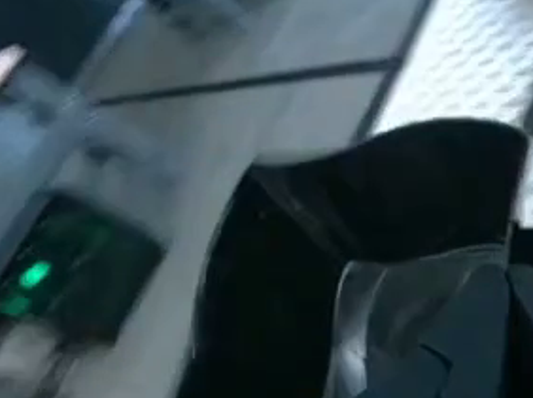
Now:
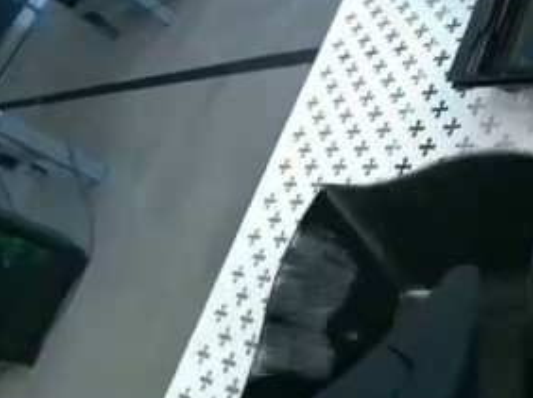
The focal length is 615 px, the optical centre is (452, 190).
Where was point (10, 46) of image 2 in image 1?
[105, 47]
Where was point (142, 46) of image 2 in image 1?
[224, 50]
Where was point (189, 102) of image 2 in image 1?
[266, 106]
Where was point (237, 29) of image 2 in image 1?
[313, 37]
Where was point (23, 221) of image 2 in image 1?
[111, 213]
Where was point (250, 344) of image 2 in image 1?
hidden
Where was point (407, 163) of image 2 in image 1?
hidden
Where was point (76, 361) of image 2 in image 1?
[151, 347]
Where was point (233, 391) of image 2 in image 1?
out of view
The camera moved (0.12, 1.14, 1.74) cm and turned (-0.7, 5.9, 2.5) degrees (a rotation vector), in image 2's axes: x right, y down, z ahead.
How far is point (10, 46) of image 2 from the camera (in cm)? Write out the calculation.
Same point in image 1: (105, 47)
Lens distortion: too large to triangulate
Depth ≈ 380.4 cm
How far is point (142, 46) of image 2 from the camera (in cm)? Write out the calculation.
Same point in image 1: (224, 50)
Lens distortion: small
Corrected for the turn = (224, 50) rotated by (0.7, -5.9, -2.5) degrees = (142, 47)
Parallax in y = 47 - 46 = 1 px, too small to triangulate
Depth ≈ 315.4 cm
